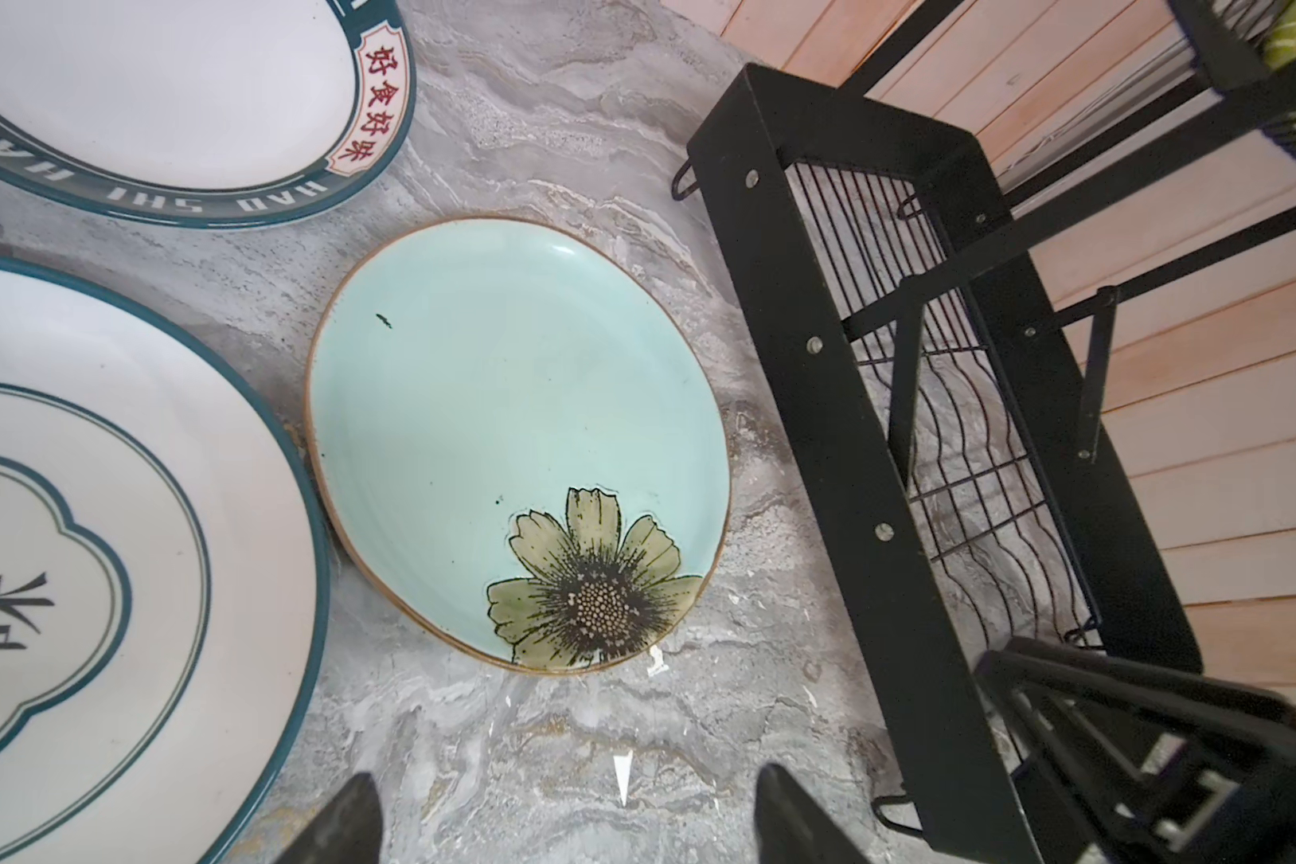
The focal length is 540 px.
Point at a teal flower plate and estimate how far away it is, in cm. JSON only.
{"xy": [521, 415], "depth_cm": 25.5}
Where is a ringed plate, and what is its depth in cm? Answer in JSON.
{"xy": [26, 580], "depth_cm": 16.3}
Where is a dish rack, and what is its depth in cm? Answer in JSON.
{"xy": [844, 431], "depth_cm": 27.5}
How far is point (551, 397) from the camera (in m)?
0.268
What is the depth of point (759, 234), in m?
0.298
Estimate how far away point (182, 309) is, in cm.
20.7
